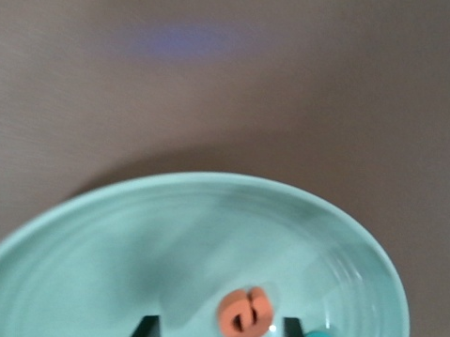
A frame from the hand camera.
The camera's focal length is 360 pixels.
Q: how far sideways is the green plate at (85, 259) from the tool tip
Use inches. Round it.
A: 2 in to the left
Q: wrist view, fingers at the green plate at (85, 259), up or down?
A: up
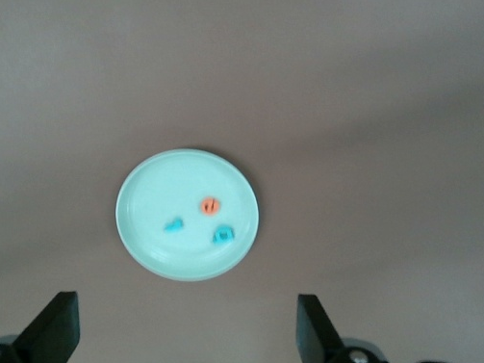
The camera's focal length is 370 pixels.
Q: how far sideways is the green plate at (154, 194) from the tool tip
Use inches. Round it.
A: 3 in to the left
